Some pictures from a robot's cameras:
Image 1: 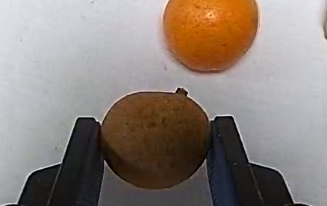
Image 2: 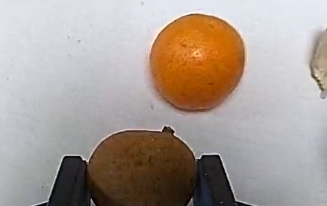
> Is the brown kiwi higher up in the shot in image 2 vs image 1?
no
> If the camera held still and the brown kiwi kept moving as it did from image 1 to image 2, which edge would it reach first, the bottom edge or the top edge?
the bottom edge
